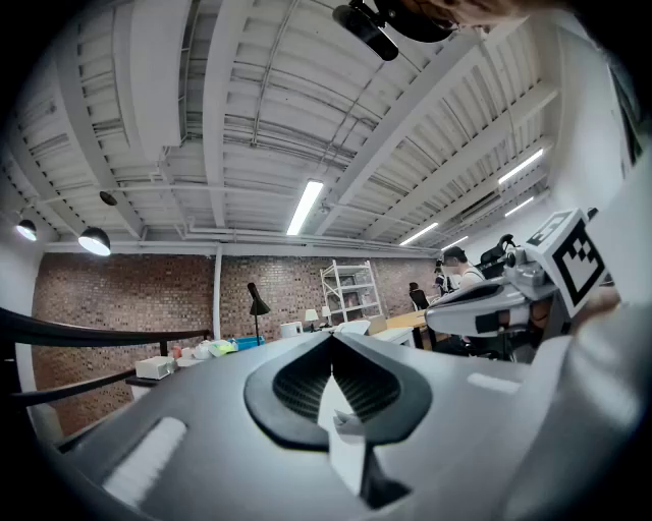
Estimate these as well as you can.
point (x=294, y=236) depth - 3.11 m
3D distance between point (x=309, y=175) and point (x=354, y=178) - 0.69 m
Euclidean point (x=401, y=298)–point (x=294, y=236) - 3.64 m
depth at point (x=401, y=298) - 4.42 m
